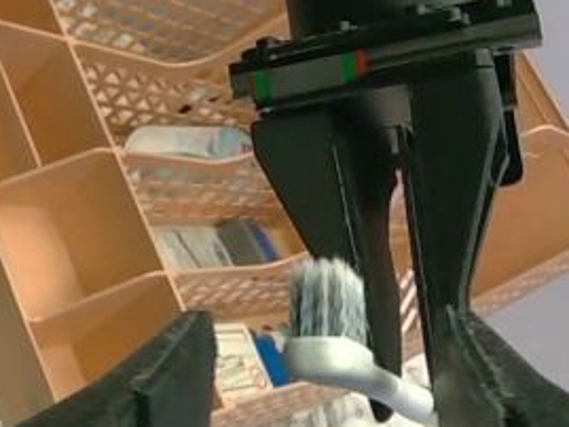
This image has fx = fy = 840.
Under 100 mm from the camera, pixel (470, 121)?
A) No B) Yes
A) No

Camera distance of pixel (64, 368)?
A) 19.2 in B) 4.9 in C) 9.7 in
A) 19.2 in

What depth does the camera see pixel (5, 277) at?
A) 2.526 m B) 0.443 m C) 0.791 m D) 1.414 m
B) 0.443 m

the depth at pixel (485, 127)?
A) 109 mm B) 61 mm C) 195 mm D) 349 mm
C) 195 mm

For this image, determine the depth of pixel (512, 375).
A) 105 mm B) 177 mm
A) 105 mm

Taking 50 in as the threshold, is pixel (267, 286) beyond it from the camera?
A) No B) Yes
A) No

